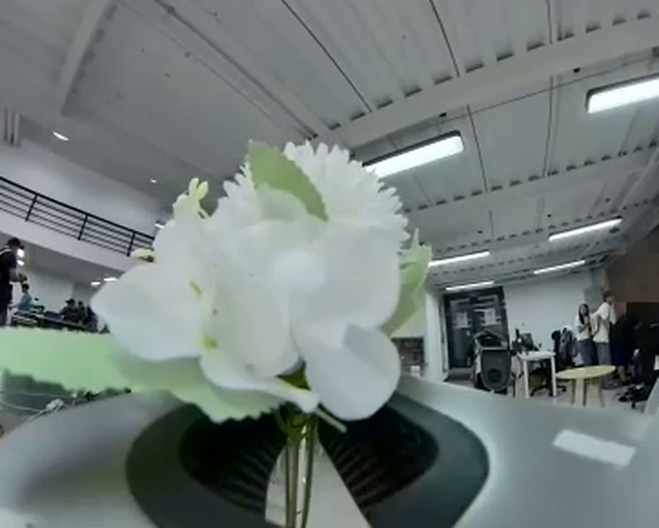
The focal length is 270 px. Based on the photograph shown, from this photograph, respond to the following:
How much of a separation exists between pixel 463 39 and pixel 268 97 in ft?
4.869

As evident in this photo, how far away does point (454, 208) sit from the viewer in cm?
356.2

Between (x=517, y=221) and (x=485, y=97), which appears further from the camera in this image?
(x=517, y=221)

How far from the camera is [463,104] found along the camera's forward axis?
1.692 metres

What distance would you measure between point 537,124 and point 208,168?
3.419m

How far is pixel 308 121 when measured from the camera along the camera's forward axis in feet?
6.920

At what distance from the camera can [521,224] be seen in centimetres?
414.9

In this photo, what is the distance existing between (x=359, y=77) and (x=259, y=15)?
823 millimetres

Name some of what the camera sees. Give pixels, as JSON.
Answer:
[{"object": "thin green stems", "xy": [292, 487]}]

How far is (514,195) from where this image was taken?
3.137 meters

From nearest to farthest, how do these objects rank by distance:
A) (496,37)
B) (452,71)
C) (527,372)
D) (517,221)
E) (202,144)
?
(496,37), (452,71), (202,144), (517,221), (527,372)

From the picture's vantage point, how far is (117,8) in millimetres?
976

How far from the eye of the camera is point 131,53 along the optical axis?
132.1 centimetres

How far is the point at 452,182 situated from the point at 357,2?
233.8cm

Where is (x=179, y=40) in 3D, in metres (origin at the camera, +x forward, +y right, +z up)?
(1.312, -0.984, 1.473)

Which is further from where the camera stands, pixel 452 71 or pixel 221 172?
pixel 221 172

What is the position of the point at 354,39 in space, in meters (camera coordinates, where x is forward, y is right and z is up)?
(1.426, 0.188, 1.432)

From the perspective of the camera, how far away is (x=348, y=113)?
2.076m
